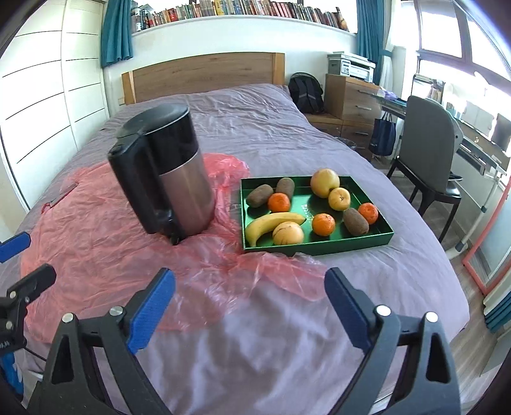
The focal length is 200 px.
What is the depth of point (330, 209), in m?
0.407
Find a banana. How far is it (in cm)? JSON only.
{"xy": [271, 223], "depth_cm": 34.6}
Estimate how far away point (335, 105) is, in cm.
148.9
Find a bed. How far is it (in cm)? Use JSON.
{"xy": [287, 335], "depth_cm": 21.0}
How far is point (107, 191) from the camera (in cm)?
46.2
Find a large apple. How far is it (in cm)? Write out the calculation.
Position in the image: (325, 183)
Edge pixels: (315, 172), (331, 190)
Span in the image = sqrt((331 - 315)^2 + (190 - 172)^2) = 24 px
Actual span: about 5.3 cm
Distance from the camera = focal length * actual span / span in the image = 200 * 5.3 / 24 = 44.2 cm
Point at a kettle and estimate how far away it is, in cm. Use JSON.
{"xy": [166, 178], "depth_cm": 27.6}
